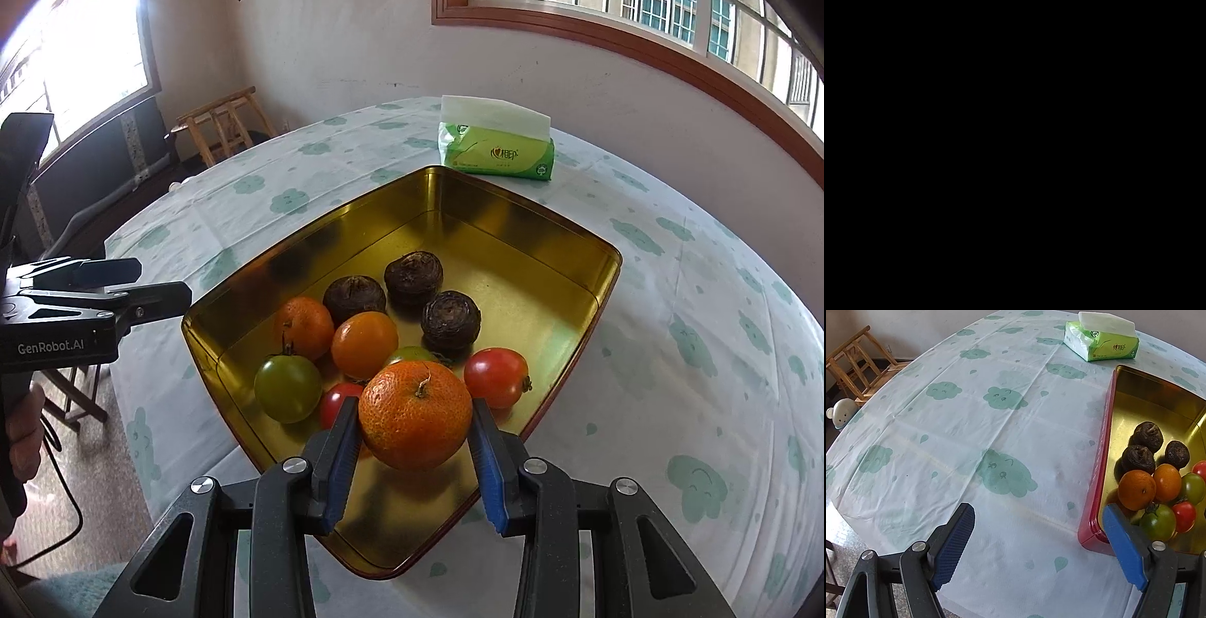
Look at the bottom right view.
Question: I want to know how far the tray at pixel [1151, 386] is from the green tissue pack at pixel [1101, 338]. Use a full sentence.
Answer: The Euclidean distance from the tray at pixel [1151, 386] to the green tissue pack at pixel [1101, 338] measures 0.133 m.

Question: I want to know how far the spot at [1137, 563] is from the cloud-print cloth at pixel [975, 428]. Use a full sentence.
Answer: The Euclidean distance from the spot at [1137, 563] to the cloud-print cloth at pixel [975, 428] measures 0.216 m.

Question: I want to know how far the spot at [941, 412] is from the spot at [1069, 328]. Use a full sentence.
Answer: The Euclidean distance from the spot at [941, 412] to the spot at [1069, 328] measures 0.286 m.

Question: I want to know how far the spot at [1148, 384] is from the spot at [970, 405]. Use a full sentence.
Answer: The Euclidean distance from the spot at [1148, 384] to the spot at [970, 405] measures 0.259 m.

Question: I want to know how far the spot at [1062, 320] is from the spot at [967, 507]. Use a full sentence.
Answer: The Euclidean distance from the spot at [1062, 320] to the spot at [967, 507] measures 0.576 m.

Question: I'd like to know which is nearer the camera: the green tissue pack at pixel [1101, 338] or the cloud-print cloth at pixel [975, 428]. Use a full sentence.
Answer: From the camera's viewpoint, the closer of the green tissue pack at pixel [1101, 338] and the cloud-print cloth at pixel [975, 428] is the cloud-print cloth.

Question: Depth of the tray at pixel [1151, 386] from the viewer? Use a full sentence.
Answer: The tray at pixel [1151, 386] lies at roughly 0.222 m from the camera.

